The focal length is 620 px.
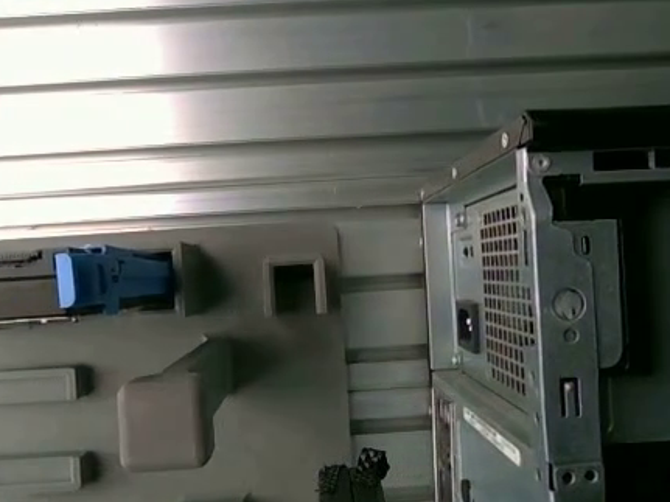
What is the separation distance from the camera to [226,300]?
333mm

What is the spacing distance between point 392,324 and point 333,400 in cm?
5.3

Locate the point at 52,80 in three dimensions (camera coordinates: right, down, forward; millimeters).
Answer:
(-158, -96, 336)

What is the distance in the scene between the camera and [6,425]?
1.057 ft

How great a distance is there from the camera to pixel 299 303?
32.5 centimetres

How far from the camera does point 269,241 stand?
33.6 cm

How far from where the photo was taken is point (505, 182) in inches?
9.36

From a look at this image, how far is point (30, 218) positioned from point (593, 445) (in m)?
0.298

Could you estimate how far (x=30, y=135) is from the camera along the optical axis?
335mm

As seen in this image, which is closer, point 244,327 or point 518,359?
point 518,359

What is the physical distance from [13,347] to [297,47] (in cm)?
22.7

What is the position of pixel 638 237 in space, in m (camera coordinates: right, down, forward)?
(0.093, -0.004, 0.191)

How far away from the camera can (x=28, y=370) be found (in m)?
0.318

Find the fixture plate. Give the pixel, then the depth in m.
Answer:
[268,401], 0.333 m

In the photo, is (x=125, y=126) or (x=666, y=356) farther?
(x=125, y=126)

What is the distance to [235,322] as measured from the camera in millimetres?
333

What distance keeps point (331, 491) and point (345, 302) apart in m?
0.194
